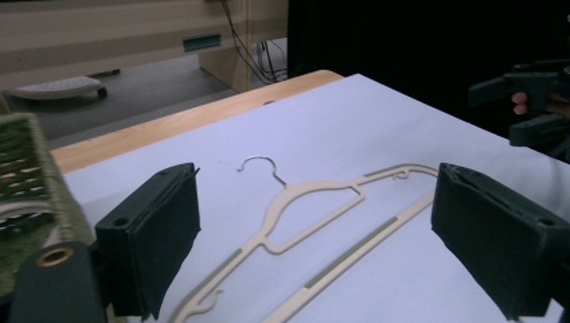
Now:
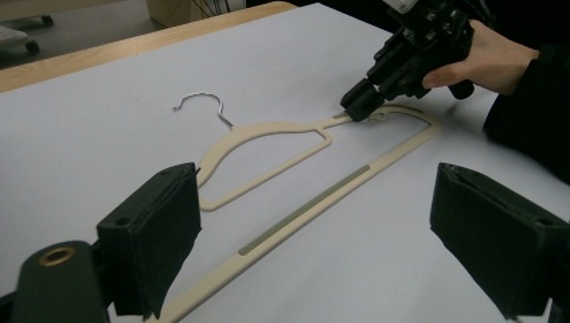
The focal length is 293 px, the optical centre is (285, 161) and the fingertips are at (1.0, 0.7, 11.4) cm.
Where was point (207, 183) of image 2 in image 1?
[273, 232]
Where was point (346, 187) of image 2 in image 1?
[380, 235]
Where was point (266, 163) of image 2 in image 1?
[315, 216]
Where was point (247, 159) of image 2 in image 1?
[300, 213]
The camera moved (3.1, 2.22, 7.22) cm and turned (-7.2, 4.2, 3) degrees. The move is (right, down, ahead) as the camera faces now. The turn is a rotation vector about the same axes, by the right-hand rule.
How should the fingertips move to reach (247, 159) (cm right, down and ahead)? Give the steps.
Same point in image 1: (300, 213)
Lens distortion: small
With the camera's turn undone = (300, 213) rotated by (7.2, -4.2, -3) degrees = (280, 175)
Parallax in x = 280 − 247 = 33 px
Pixels from centre = 280 − 285 = -5 px
Depth = (focal length × move right − pixels from centre × move ahead) / parallax = (293 × 3.1 − (-5) × 7.22) / 33 = (908.3 − (-36.1)) / 33 = 944.4 / 33 = 28.6 cm
Right of the camera = (x − centre x) × depth / focal length = (247 − 285) × 28.6 / 293 = -3.7 cm
Down from the camera = (y − centre y) × depth / focal length = (159 − 161) × 28.6 / 293 = -0.2 cm
Offset = (right, down, depth) − fingertips = (-3.7, -0.2, 28.6) − (1.0, 0.7, 11.4) = (-4.7, -0.9, 17.2) cm
Between the fingers? no
